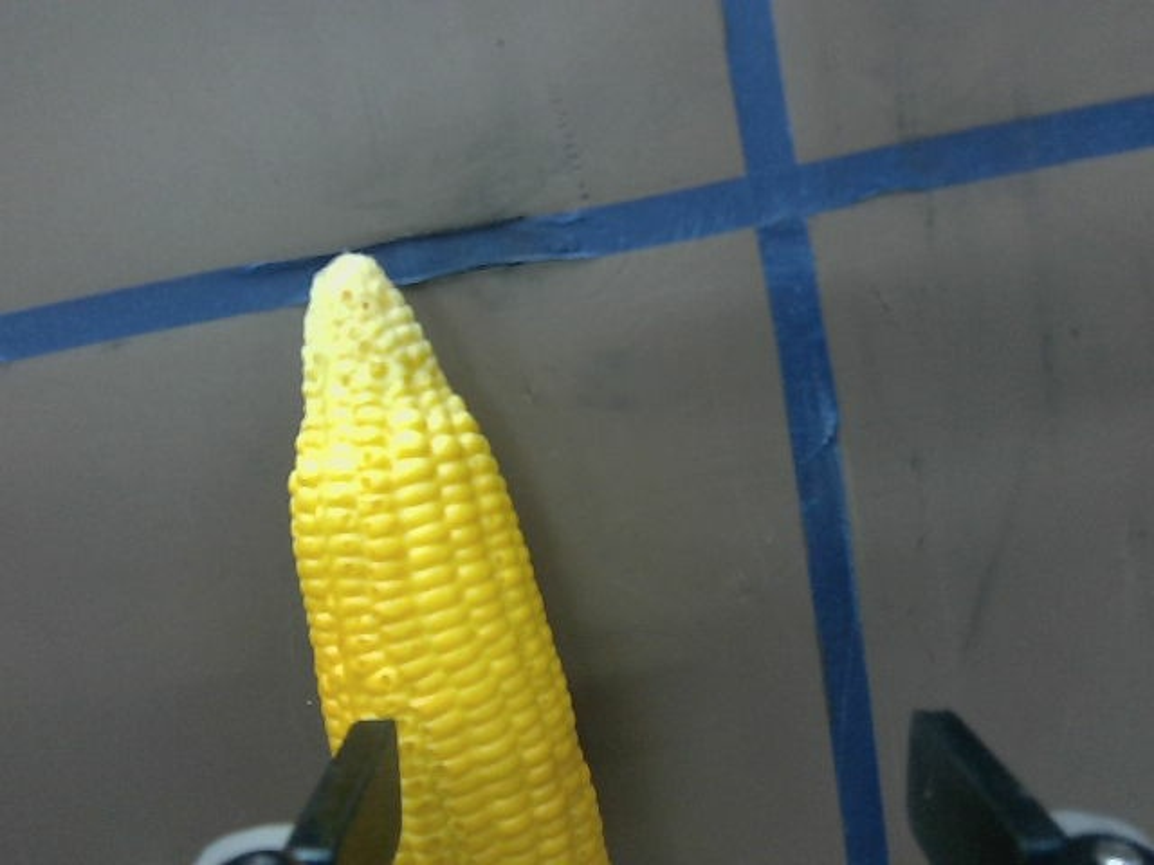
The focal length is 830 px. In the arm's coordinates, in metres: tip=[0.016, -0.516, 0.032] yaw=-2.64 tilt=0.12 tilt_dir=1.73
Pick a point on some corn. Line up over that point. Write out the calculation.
Corn: at (430, 635)
Where the gripper would land: (641, 657)
Gap right in the picture ≈ -0.039 m
Gap up in the picture ≈ 0.024 m
Picture right, in the arm's axes = (cos(yaw), sin(yaw)) = (cos(-2.64), sin(-2.64)) = (-0.877, -0.481)
Picture up, in the arm's axes = (-sin(yaw), cos(yaw)) = (0.481, -0.877)
Move = gap right × picture right + gap up × picture up = -0.039 × (-0.877, -0.481) + 0.024 × (0.481, -0.877) = (0.046, -0.002) m
New position = tip + move = (0.016, -0.516) + (0.046, -0.002) = (0.062, -0.518) m
Distance to move = √(0.046² + (-0.002)²) = 0.046 m
Lined up to begin with (within 0.02 m)? 0.046 ≥ 0.02, so no
